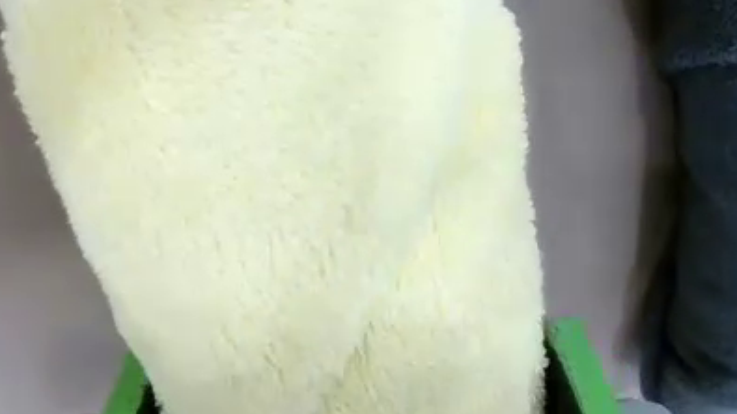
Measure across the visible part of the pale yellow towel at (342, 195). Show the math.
Physical span ≈ 6.9 cm
Edge pixels: (70, 221), (527, 178)
Apparent span = √((527 - 70)² + (221 - 178)²) = 459 px
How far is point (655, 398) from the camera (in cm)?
23.5
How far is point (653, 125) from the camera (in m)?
0.223
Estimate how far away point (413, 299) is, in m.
0.096
